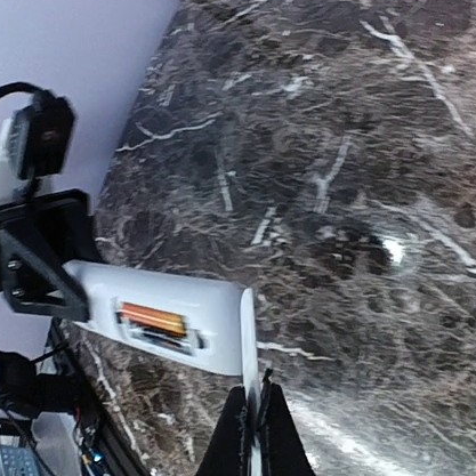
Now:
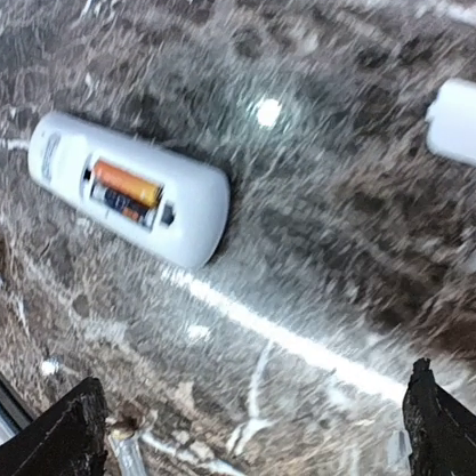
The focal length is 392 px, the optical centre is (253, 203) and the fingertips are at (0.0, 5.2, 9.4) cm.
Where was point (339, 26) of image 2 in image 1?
[433, 295]
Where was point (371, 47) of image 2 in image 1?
[451, 311]
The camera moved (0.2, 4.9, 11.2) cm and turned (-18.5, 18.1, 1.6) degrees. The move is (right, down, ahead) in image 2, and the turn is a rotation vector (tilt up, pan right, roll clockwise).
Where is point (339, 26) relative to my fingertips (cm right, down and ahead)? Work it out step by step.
Match in image 1: (433, 295)
Lens distortion: too large to triangulate
Estimated depth ≈ 14.7 cm
Right of the camera ≈ 3.6 cm
Down from the camera ≈ -7.2 cm
From the fingertips = (right, down, depth) - fingertips = (3.6, -7.2, 14.7) - (0.0, 5.2, 9.4) = (3.6, -12.4, 5.3) cm
Between the fingers? no
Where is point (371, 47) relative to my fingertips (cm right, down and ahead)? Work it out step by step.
Match in image 1: (451, 311)
Lens distortion: too large to triangulate
Estimated depth ≈ 14.2 cm
Right of the camera ≈ 4.7 cm
Down from the camera ≈ -6.2 cm
From the fingertips = (right, down, depth) - fingertips = (4.7, -6.2, 14.2) - (0.0, 5.2, 9.4) = (4.7, -11.4, 4.8) cm
Between the fingers? no
